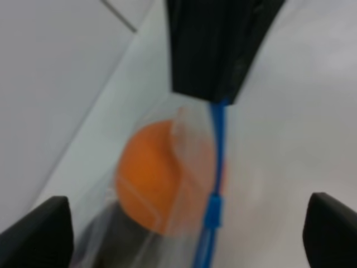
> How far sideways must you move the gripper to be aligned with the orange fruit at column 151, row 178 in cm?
left: 2.4 centimetres
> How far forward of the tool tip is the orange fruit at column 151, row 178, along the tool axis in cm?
10.8 centimetres
